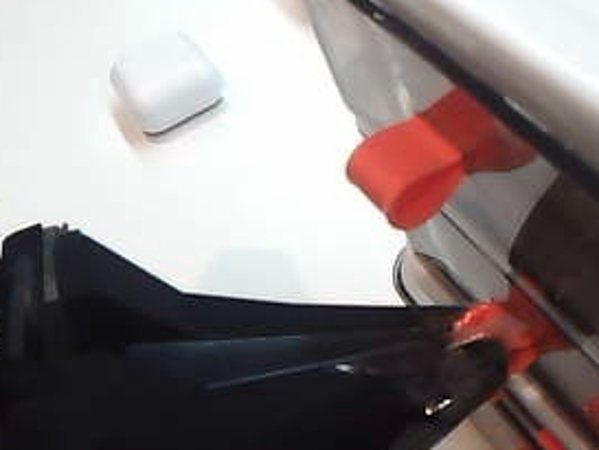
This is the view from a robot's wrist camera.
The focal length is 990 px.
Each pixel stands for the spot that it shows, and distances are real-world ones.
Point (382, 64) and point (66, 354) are 3 in apart.
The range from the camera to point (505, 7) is 5 in.
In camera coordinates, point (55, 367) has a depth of 7 in.
